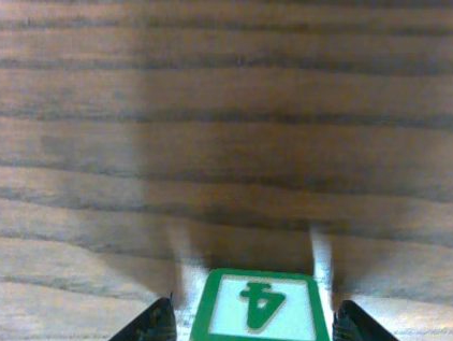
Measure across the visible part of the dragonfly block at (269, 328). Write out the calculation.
Actual span ≈ 2.9 cm
Edge pixels: (192, 328), (325, 328)
Apparent span = 325 - 192 = 133 px
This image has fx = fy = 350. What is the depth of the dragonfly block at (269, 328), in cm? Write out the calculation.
Distance = focal length × actual span / apparent span = 350 × 2.9 / 133 = 7.6 cm
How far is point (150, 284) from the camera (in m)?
0.10
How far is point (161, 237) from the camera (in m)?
0.10
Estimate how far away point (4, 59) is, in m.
0.08
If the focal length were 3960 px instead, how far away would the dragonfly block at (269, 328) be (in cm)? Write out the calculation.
Distance = focal length × actual span / apparent span = 3960 × 2.9 / 133 = 86.3 cm
